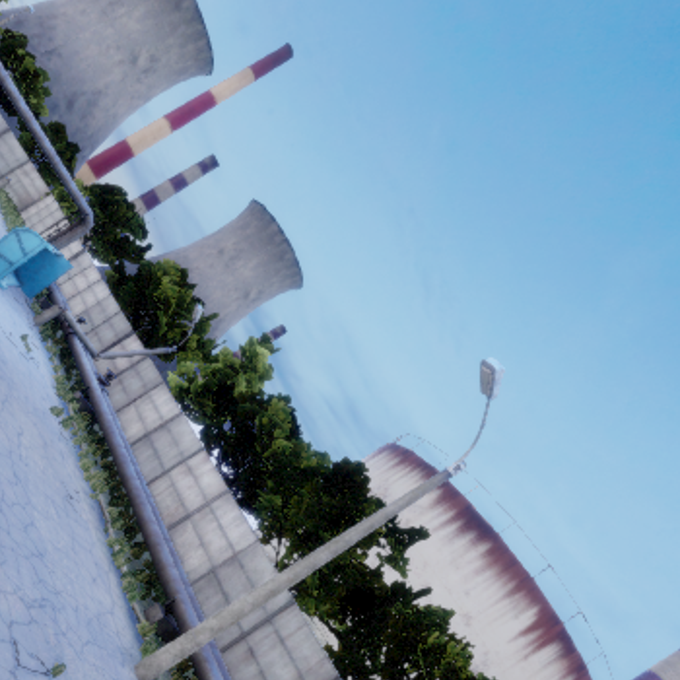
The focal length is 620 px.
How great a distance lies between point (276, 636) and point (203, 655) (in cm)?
351

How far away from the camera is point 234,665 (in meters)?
17.3

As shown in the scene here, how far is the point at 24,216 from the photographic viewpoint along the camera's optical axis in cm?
5561

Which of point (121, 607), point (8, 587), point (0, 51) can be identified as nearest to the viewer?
point (8, 587)

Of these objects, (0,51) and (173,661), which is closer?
(173,661)

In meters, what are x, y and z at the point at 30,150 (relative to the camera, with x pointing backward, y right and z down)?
(-59.13, -30.24, -18.07)

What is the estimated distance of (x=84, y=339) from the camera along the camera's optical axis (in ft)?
96.9

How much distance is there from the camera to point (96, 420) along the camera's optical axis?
85.1 feet

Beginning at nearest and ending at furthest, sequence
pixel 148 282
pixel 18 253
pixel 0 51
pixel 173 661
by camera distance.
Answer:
1. pixel 173 661
2. pixel 18 253
3. pixel 148 282
4. pixel 0 51

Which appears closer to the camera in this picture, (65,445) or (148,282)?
(65,445)

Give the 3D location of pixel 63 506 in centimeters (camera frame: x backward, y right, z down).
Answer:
(-1512, -737, 440)

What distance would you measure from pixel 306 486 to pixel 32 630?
14.6 meters

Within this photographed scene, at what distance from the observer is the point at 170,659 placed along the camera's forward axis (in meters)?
12.7

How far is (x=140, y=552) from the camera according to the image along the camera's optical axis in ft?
61.9

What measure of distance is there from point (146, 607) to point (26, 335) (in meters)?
12.3

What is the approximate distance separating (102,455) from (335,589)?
1077 cm

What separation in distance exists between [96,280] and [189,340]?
7.44 m

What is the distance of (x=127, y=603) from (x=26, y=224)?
4791 centimetres

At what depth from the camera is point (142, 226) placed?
54124 millimetres

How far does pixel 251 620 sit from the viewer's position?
18.2m

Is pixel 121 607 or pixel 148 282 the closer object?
pixel 121 607

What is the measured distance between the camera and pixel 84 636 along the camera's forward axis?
11.2 metres

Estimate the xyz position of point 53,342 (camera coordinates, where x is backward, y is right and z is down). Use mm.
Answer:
(-29682, -14515, 177)
